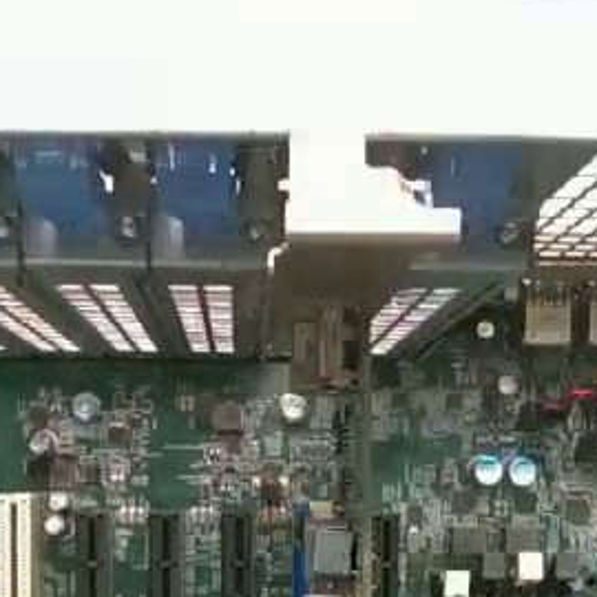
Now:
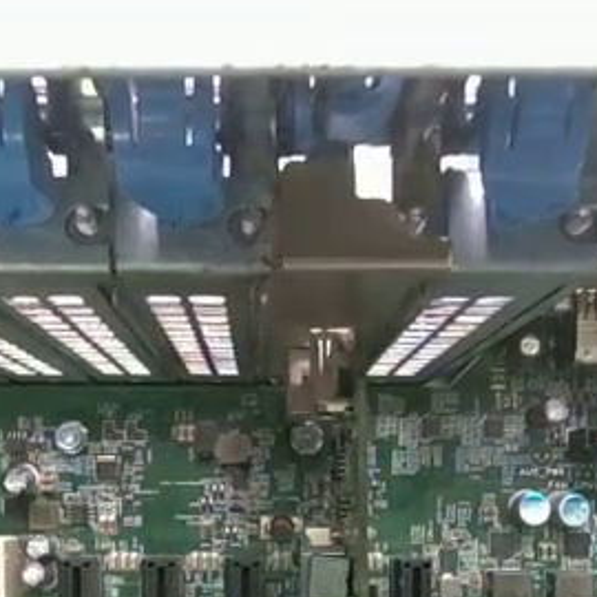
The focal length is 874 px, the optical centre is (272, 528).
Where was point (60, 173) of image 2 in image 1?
[109, 189]
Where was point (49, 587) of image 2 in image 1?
[67, 537]
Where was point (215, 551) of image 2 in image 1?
[212, 507]
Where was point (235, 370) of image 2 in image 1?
[231, 348]
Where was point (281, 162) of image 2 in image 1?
[280, 183]
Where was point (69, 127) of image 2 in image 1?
[115, 154]
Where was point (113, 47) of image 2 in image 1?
[175, 116]
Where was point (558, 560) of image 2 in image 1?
[509, 516]
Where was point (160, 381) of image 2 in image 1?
[164, 357]
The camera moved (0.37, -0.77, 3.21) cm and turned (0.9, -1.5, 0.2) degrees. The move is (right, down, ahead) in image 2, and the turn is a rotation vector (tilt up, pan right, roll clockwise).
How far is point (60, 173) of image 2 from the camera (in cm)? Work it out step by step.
In image 1: (109, 189)
Lens distortion: small
Without the rotation = (109, 189) rotated by (-0.9, 1.5, -0.2) degrees = (132, 207)
Shift in x = 132 - 60 = 72 px
Pixels from centre = 132 - 272 = -140 px
Depth = (focal length * move right - pixels from centre * move ahead) / shift = (874 * 0.37 - (-140) * 3.21) / 72 = (323.38 - (-449.4)) / 72 = 772.78 / 72 = 10.7 cm
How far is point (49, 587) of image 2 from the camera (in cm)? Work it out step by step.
In image 1: (67, 537)
Lens distortion: small
Without the rotation = (67, 537) rotated by (-0.9, 1.5, -0.2) degrees = (91, 551)
Shift in x = 91 - 49 = 42 px
Pixels from centre = 91 - 272 = -181 px
Depth = (focal length * move right - pixels from centre * move ahead) / shift = (874 * 0.37 - (-181) * 3.21) / 42 = (323.38 - (-581.01)) / 42 = 904.39 / 42 = 21.5 cm
